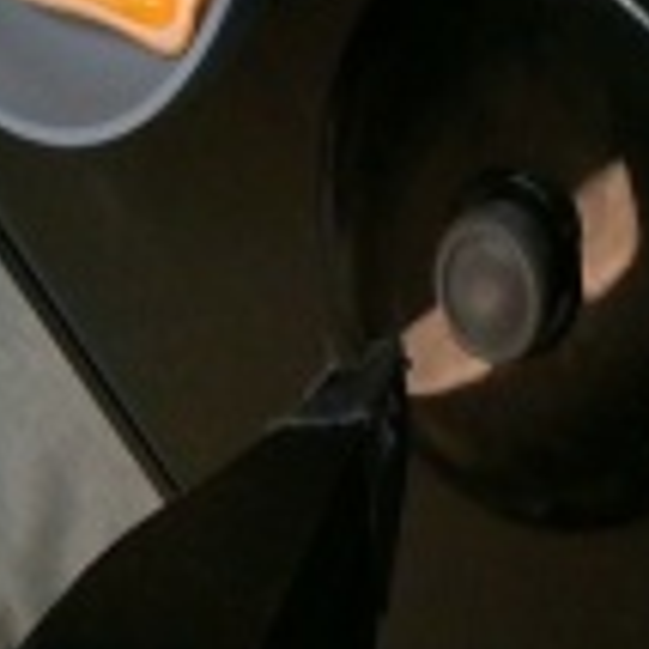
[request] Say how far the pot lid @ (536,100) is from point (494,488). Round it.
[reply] Somewhere around 8 cm.
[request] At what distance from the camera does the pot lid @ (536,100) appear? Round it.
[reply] Roughly 20 cm from the viewpoint.
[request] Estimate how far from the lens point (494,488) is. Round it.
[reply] Maybe 23 cm.
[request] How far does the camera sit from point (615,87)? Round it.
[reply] It's 19 cm away.
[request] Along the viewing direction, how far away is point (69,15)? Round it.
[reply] 25 cm or so.
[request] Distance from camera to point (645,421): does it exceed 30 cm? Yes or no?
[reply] no
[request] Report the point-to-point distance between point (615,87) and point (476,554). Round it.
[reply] Estimated: 11 cm.
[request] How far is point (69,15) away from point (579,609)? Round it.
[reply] Somewhere around 17 cm.
